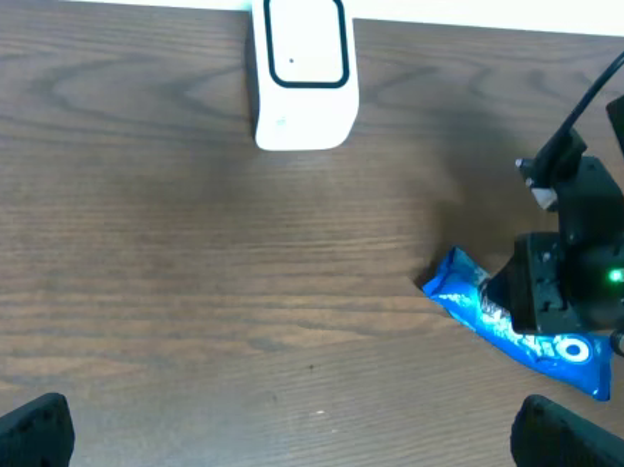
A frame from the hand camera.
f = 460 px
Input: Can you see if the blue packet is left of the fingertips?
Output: no
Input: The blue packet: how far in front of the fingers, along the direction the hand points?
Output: approx. 24.6 centimeters
